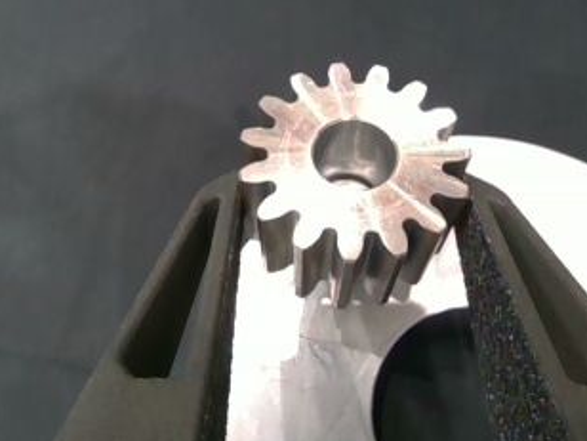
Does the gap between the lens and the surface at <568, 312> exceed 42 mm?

yes

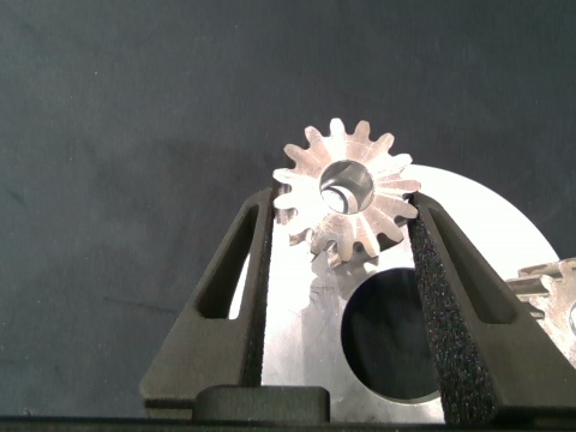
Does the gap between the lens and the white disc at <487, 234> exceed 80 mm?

yes

